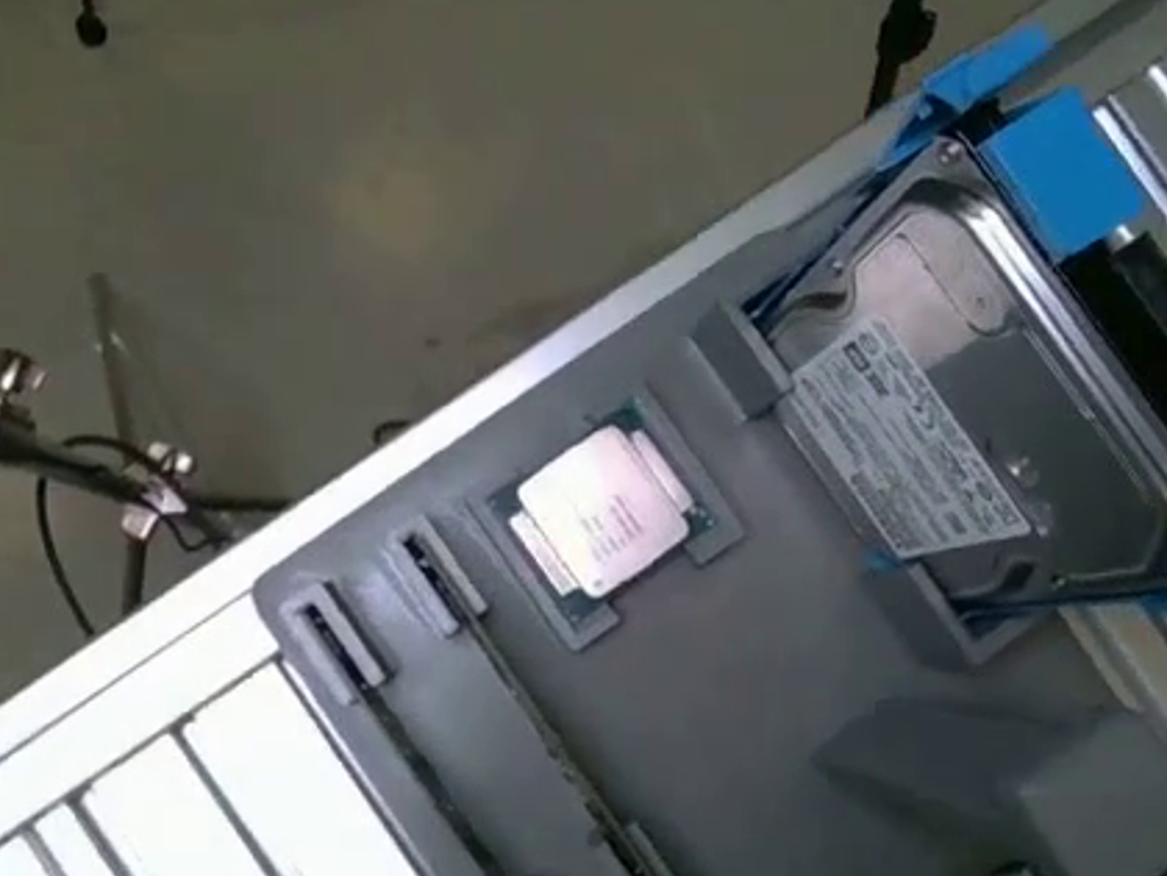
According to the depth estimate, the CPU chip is 32.9 cm from the camera.
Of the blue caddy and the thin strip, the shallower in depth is the blue caddy.
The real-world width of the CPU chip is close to 4.9 cm.
